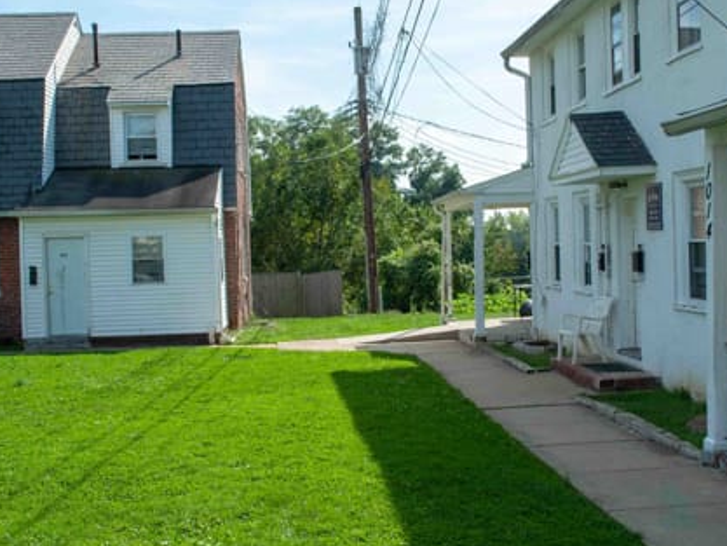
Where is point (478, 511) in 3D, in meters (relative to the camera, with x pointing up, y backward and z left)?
(-1.67, -6.76, -0.81)

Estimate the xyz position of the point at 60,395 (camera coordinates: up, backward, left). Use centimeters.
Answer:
(-164, -1296, 407)

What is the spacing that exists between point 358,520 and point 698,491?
2.72 meters

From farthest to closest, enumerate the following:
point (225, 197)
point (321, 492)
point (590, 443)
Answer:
point (225, 197), point (590, 443), point (321, 492)

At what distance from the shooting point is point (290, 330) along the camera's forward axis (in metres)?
23.6

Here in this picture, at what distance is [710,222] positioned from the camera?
8.00 meters

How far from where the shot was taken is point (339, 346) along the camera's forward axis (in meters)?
19.5

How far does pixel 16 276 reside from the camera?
21.1 meters

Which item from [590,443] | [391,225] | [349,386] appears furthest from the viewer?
[391,225]

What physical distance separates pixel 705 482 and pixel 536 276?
429 inches

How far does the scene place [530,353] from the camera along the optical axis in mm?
16446

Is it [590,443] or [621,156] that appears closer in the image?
[590,443]

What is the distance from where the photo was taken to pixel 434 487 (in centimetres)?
747

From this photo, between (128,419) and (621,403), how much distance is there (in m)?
5.63

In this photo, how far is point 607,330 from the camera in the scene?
14.1m

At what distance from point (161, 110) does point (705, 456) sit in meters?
16.9

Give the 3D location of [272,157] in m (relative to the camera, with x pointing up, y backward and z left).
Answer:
(5.13, -43.13, 4.04)

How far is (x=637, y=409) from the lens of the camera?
421 inches

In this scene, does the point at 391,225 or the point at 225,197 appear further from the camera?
the point at 391,225

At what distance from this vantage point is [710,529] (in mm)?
6408

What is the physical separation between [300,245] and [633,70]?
94.5 feet

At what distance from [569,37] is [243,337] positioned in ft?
33.6

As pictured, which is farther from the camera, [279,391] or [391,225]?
[391,225]
